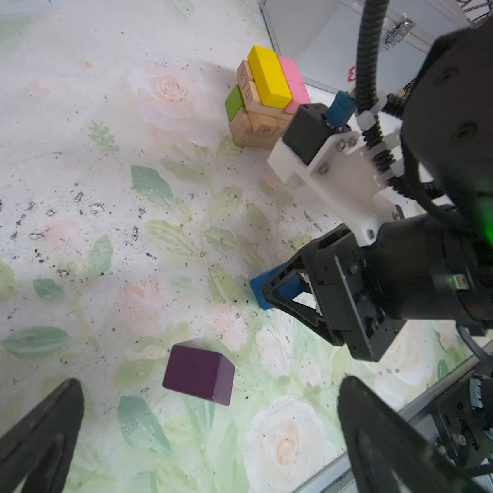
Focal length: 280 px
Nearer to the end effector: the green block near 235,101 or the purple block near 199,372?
The purple block

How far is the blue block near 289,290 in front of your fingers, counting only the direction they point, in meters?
~0.134 m

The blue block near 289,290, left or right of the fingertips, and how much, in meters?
0.069 m right

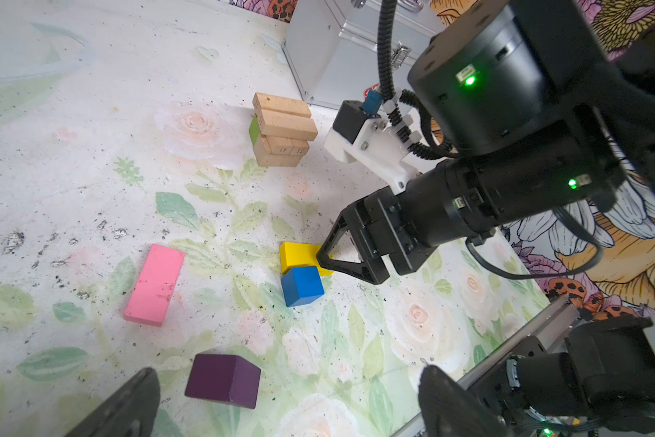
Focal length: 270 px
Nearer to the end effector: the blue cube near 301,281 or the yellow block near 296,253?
The blue cube

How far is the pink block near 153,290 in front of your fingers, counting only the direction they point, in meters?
~0.116 m

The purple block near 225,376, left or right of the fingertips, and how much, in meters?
0.048 m left

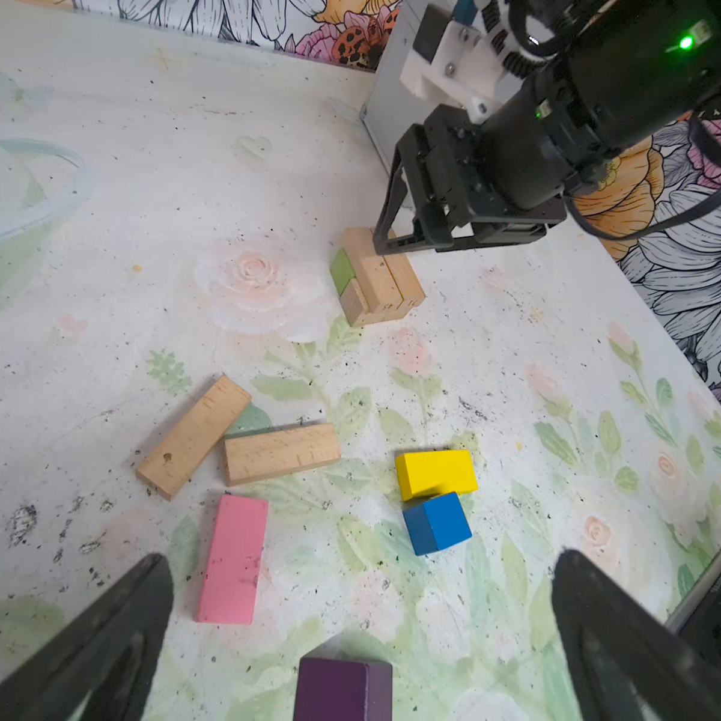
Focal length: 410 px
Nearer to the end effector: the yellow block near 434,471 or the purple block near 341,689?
The purple block

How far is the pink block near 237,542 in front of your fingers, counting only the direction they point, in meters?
~0.099 m

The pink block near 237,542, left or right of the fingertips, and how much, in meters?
0.071 m left

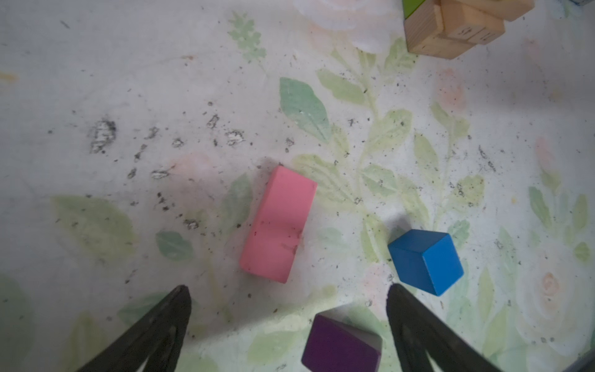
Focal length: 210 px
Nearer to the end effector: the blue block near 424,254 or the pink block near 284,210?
The pink block

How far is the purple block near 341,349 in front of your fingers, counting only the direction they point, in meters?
~0.008 m

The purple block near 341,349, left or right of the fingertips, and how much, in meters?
0.032 m right

